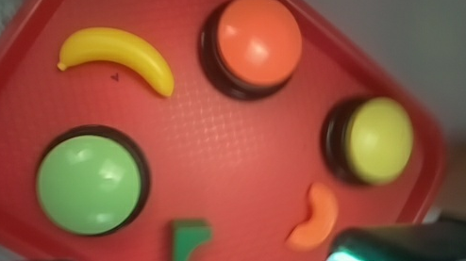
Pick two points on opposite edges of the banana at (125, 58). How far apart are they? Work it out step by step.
True span ~ 7.6 cm
Edges: (64, 43), (169, 70)
Span in pixels = sqrt((169 - 64)**2 + (70 - 43)**2) = 108 px
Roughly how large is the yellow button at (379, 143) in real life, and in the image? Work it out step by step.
True span ~ 7.7 cm
Edges: (379, 98), (379, 184)
Span in pixels = 184 - 98 = 86 px
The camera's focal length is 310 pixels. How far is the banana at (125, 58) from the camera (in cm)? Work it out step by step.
Distance from the camera = focal length * true span / span in pixels = 310 * 7.6 / 108 = 21.8 cm
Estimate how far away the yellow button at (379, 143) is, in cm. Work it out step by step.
Distance from the camera = focal length * true span / span in pixels = 310 * 7.7 / 86 = 27.8 cm
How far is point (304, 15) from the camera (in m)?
0.265
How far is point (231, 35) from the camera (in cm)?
23.2
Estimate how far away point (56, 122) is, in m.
0.233
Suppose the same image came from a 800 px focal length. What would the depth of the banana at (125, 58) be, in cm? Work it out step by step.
Distance from the camera = focal length * true span / span in pixels = 800 * 7.6 / 108 = 56.3 cm
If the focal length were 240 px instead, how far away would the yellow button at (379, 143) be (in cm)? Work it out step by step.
Distance from the camera = focal length * true span / span in pixels = 240 * 7.7 / 86 = 21.5 cm
